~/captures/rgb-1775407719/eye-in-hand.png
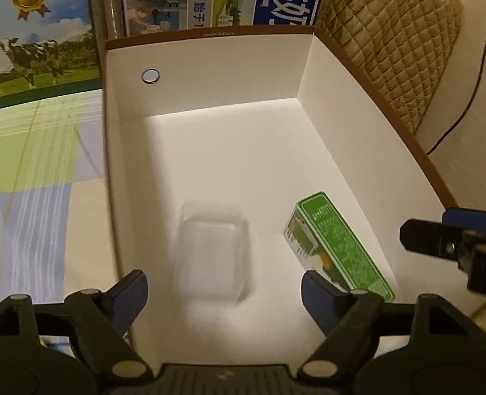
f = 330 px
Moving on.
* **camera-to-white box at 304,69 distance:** 395 millimeters
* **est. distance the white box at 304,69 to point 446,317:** 378 millimeters
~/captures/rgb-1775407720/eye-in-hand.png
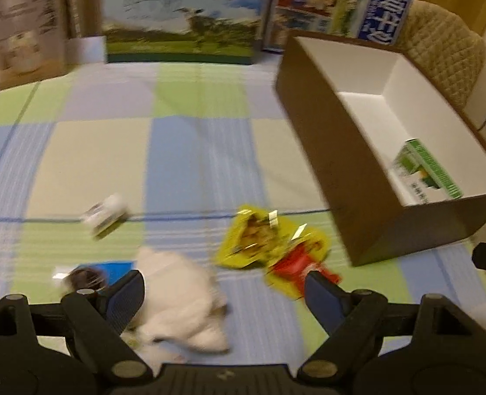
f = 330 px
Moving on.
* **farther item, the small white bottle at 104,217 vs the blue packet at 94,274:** The small white bottle
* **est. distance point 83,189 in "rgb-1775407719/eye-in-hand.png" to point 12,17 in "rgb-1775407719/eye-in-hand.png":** 238 millimeters
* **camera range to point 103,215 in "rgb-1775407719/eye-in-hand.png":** 307 millimeters
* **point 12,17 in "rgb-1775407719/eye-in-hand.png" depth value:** 273 millimeters
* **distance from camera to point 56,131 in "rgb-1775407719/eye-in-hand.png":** 359 millimeters
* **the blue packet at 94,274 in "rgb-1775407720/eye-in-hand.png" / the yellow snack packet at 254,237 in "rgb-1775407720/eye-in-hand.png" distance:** 168 millimeters
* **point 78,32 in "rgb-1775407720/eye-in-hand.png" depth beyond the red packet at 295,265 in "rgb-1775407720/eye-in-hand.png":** 890 millimeters
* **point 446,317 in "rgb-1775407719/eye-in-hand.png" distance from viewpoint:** 75 millimeters
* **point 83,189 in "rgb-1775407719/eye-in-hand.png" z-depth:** 320 millimeters
